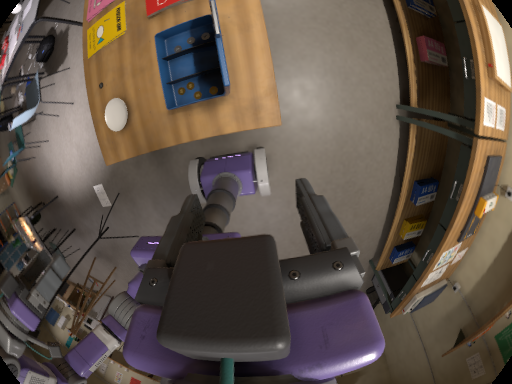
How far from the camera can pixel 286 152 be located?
1.418m

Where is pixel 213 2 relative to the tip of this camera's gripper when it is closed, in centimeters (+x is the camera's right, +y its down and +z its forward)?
(-5.7, -29.1, 0.5)

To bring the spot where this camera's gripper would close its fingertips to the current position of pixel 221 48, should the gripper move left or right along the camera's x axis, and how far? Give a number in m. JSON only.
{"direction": "left", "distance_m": 0.046}

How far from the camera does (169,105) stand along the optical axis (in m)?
0.430

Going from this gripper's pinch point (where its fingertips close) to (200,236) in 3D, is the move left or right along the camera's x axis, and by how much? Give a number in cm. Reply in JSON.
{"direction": "left", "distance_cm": 3.7}

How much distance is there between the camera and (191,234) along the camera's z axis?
12.5 cm

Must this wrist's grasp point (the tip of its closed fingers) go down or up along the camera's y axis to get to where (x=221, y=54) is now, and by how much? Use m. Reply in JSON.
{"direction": "up", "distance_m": 0.217}

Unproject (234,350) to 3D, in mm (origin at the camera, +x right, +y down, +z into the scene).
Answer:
(-4, 32, 27)

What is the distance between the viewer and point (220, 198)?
0.894m

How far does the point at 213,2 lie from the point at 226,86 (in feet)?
0.490

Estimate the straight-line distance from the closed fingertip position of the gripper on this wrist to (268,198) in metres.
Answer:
1.469

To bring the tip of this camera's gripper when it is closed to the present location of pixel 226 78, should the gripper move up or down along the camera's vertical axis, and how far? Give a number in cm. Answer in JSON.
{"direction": "up", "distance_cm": 18.1}

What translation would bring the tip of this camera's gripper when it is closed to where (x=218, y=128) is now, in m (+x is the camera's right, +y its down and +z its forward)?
(-0.102, -0.192, 0.345)

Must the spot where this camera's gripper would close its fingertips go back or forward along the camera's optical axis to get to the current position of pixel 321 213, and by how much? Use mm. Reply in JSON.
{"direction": "back", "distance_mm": 52}

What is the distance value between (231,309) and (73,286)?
25.058ft

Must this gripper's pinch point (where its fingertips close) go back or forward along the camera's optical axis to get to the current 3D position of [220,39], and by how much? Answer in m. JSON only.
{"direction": "forward", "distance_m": 0.052}

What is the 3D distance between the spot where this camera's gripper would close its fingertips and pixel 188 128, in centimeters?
44.4

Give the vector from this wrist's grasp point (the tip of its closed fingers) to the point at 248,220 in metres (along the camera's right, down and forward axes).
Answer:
(-0.065, 0.267, 1.586)

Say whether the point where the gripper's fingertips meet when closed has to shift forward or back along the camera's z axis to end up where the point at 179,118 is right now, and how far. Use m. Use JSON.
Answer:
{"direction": "forward", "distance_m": 0.331}
